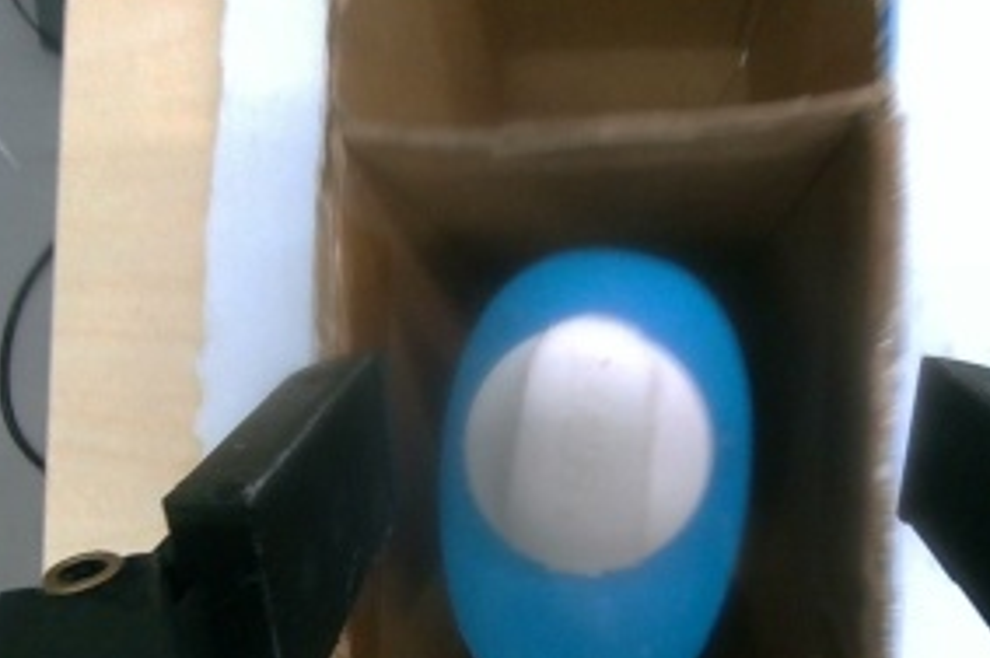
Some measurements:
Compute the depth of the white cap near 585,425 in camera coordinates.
Roughly 0.093 m.

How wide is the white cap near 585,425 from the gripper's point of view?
0.031 m

